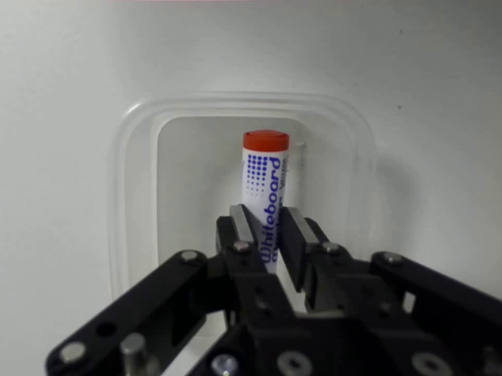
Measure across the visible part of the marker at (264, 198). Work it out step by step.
Actual size ≈ 1.7 cm
Opposite edges: (242, 197), (281, 200)
Size in pixels = √((281 − 242)² + (200 − 197)²) = 39 px
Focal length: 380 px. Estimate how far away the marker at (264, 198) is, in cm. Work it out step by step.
Distance = focal length × actual size ÷ size in pixels = 380 × 1.7 ÷ 39 = 16.6 cm
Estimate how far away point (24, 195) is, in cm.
22.2
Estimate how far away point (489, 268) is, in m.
0.238
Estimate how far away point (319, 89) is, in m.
0.204
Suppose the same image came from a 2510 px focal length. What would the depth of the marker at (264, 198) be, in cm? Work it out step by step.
Distance = focal length × actual size ÷ size in pixels = 2510 × 1.7 ÷ 39 = 109.4 cm
